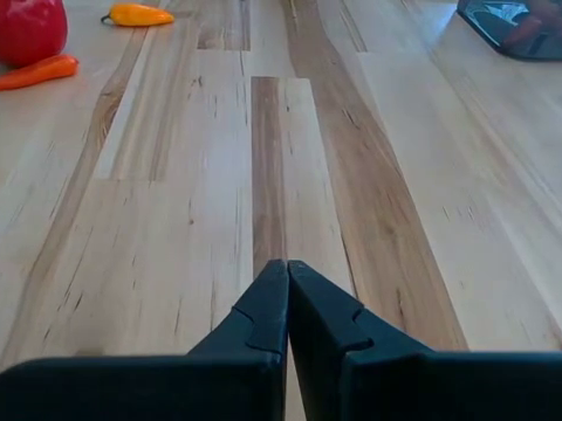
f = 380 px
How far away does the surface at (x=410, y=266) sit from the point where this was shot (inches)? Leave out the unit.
7

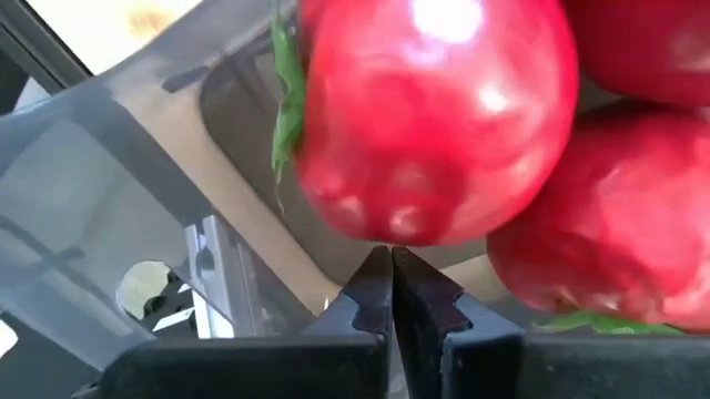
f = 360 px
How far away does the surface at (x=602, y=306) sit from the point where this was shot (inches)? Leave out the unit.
3

